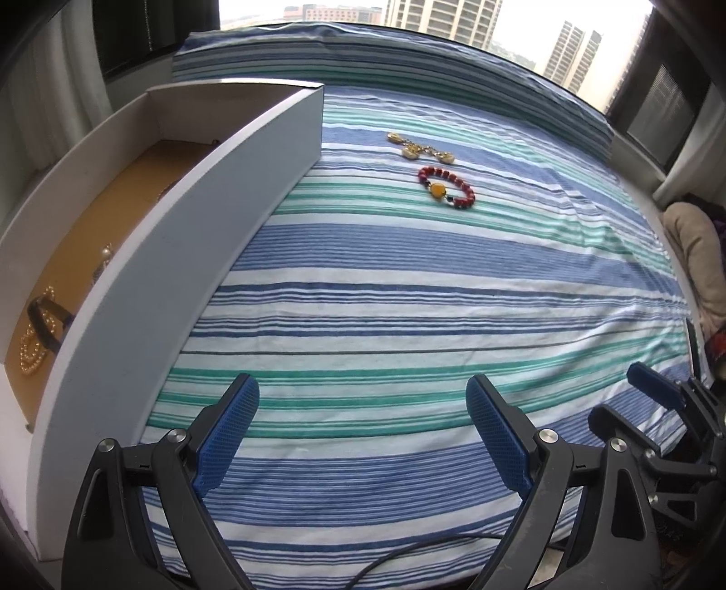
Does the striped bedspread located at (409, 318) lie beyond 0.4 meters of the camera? no
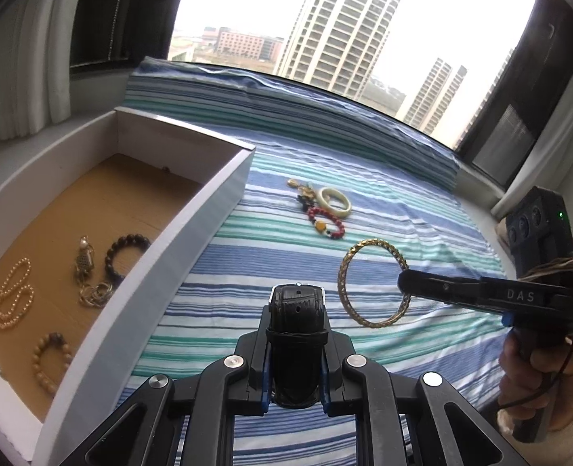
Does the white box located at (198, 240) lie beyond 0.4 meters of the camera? no
